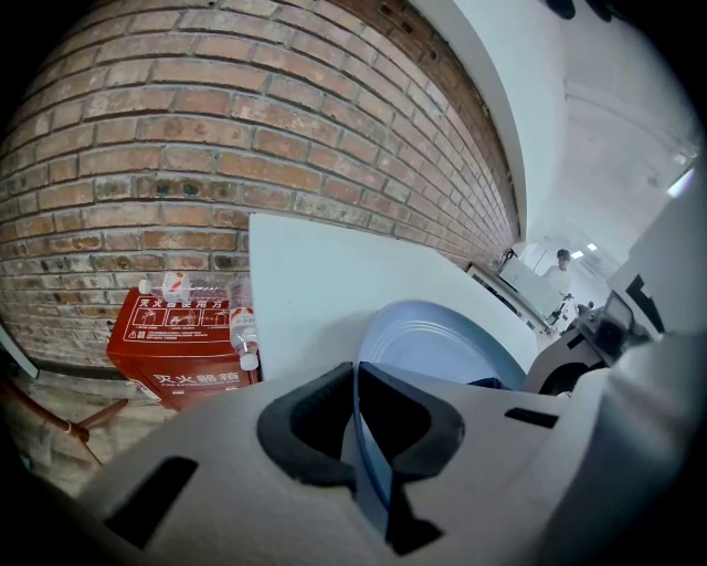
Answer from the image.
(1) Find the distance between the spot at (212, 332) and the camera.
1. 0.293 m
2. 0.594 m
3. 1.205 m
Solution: 1.
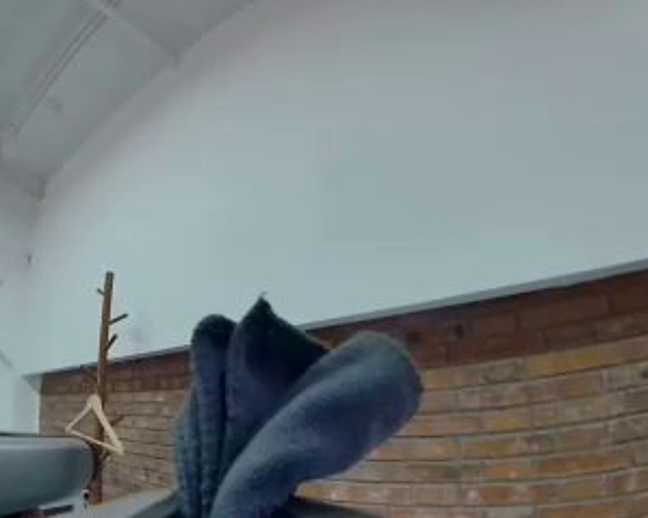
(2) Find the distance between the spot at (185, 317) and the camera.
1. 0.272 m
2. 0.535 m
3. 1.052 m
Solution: 3.
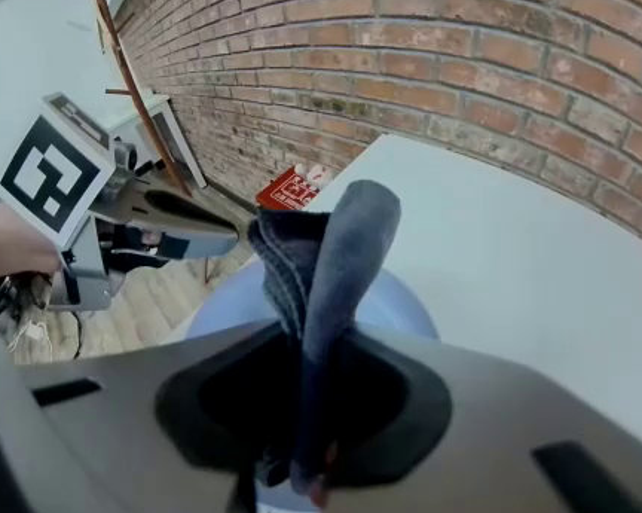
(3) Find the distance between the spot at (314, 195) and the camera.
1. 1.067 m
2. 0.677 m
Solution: 2.
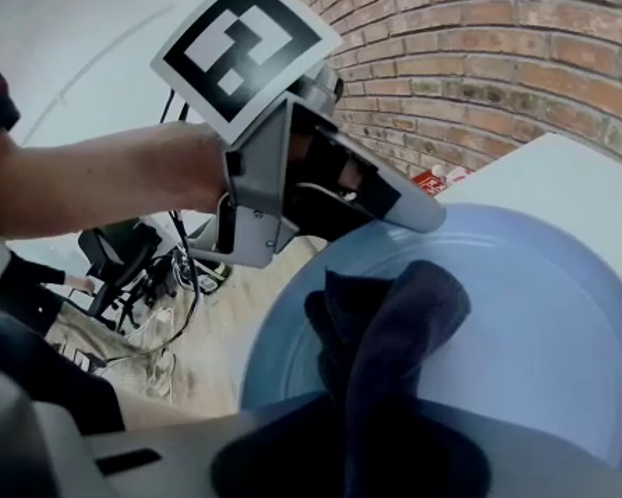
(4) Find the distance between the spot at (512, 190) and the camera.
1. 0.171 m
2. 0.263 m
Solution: 1.
